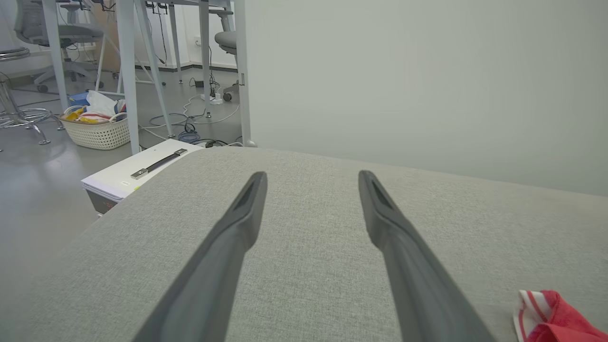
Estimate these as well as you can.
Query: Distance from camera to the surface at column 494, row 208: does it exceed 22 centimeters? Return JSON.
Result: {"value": true}
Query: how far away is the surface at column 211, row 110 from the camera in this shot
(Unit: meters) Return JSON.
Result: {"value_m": 1.758}
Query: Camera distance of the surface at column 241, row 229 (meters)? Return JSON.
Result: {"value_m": 0.074}
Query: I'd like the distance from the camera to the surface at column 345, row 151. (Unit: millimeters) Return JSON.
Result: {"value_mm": 714}
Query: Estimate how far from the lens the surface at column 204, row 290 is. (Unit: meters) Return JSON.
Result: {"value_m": 0.057}
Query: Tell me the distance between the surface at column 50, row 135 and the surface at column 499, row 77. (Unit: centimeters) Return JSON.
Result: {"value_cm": 210.9}
